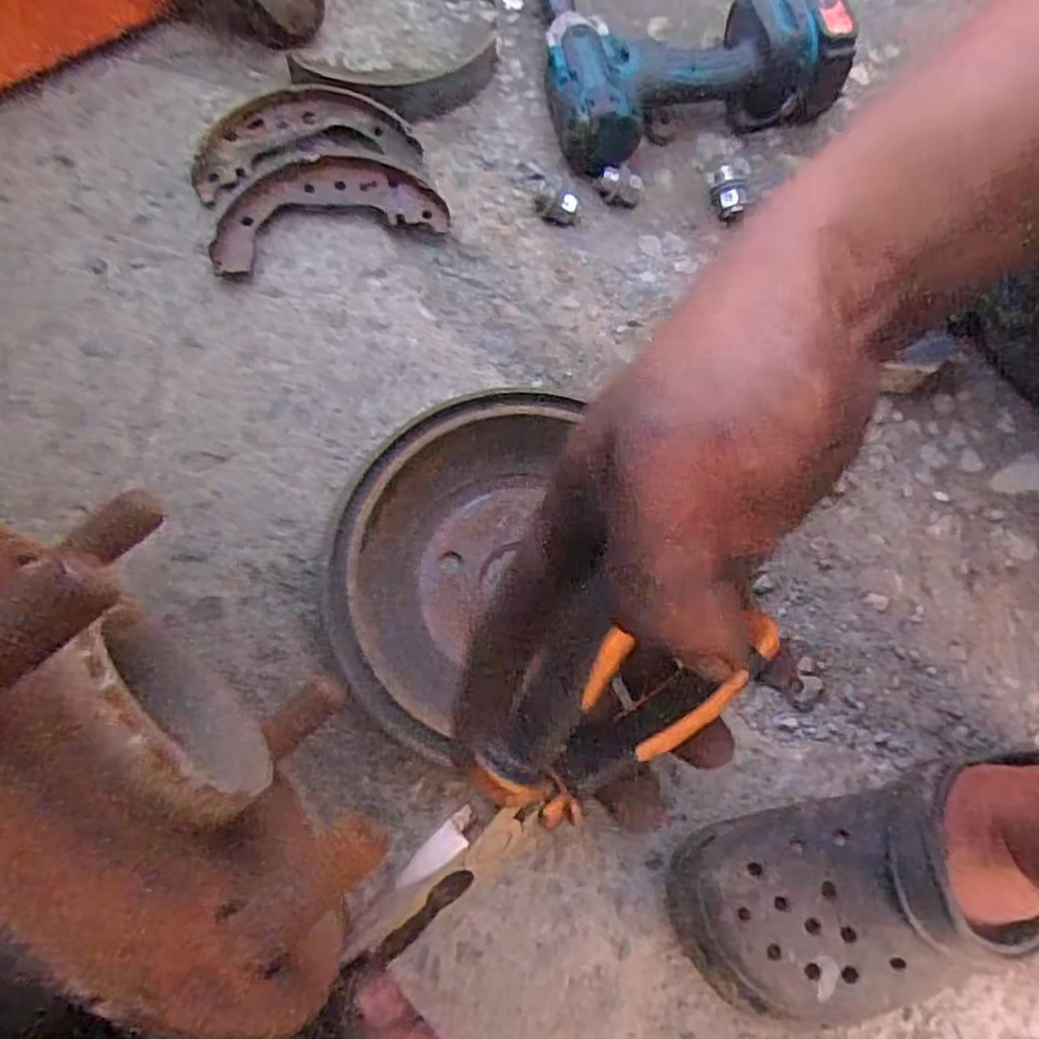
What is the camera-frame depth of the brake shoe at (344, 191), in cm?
55.1
